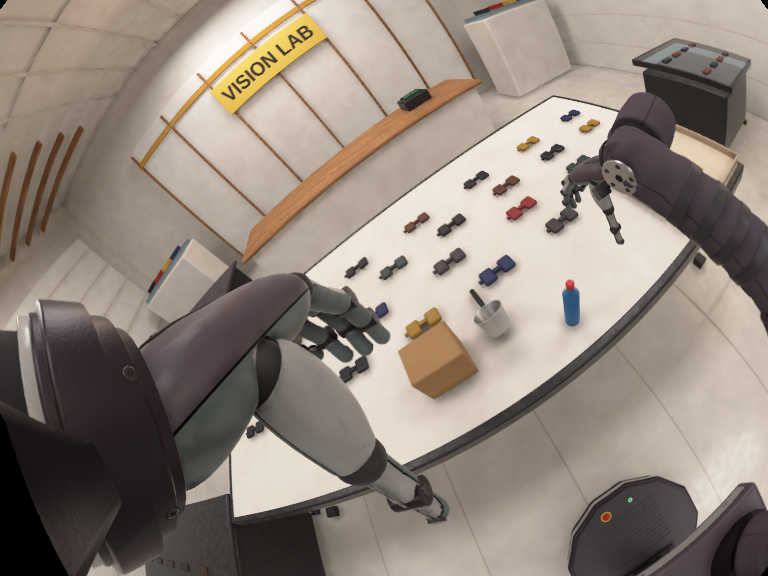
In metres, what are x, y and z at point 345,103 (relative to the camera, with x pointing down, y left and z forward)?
(-2.796, 0.583, 3.686)

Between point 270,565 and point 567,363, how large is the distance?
72.78 inches

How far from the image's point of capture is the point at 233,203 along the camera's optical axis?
4.127 m

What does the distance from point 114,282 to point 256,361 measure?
586.2 centimetres

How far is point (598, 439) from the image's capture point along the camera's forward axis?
1.014m

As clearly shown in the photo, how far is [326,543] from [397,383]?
5.088 feet

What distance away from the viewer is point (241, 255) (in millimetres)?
4697

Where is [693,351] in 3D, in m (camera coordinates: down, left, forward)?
(0.345, -1.682, 0.863)

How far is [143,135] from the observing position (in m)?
3.009

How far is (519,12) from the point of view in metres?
2.398

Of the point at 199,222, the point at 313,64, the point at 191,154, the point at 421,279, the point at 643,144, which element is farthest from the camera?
the point at 199,222

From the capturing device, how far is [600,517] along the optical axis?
0.646 m

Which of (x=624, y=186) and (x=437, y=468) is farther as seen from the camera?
(x=437, y=468)

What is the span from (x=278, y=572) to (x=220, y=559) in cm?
35.1

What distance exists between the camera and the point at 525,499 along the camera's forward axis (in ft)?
3.455

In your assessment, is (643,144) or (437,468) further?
(437,468)

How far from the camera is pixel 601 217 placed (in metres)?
0.881

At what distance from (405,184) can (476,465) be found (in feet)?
9.499

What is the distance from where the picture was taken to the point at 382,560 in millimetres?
1181

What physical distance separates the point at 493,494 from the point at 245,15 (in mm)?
5887

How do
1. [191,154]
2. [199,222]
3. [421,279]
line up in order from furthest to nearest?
[199,222], [191,154], [421,279]

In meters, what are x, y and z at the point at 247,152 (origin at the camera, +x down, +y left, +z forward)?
(-2.084, 2.099, 3.713)

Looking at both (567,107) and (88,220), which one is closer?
(567,107)
